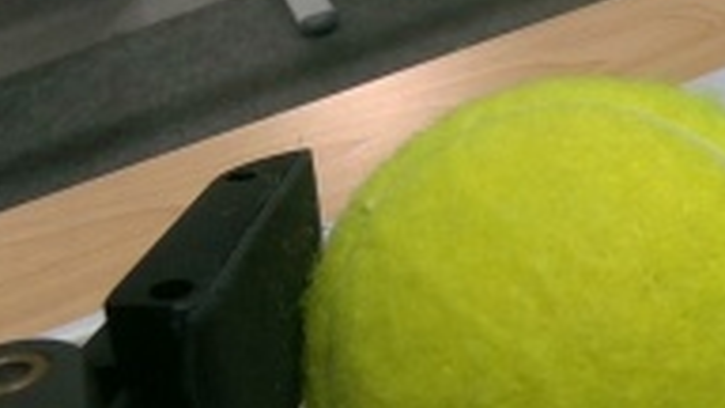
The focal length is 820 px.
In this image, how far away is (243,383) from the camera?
0.250ft

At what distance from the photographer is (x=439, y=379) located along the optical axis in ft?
0.219

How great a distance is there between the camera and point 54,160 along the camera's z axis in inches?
57.21

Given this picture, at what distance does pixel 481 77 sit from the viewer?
445mm

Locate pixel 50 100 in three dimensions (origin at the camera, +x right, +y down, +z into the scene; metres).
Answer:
(-0.518, -0.172, 1.562)

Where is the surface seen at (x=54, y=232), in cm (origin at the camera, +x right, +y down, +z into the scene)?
(-13.9, 1.5, 41.8)

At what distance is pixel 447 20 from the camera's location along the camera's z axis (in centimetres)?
155.8

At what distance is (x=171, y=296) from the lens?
0.074m

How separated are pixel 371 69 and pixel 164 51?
388 mm

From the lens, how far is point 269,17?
163.5 cm

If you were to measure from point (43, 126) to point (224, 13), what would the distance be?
1.266ft

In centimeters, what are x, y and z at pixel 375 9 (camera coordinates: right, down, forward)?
(3.4, -36.4, 161.1)

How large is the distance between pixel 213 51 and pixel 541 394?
1580 millimetres

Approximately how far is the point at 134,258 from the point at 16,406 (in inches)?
13.35

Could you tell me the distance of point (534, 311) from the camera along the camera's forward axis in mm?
64

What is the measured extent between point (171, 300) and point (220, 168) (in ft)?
1.185

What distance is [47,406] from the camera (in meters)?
0.067
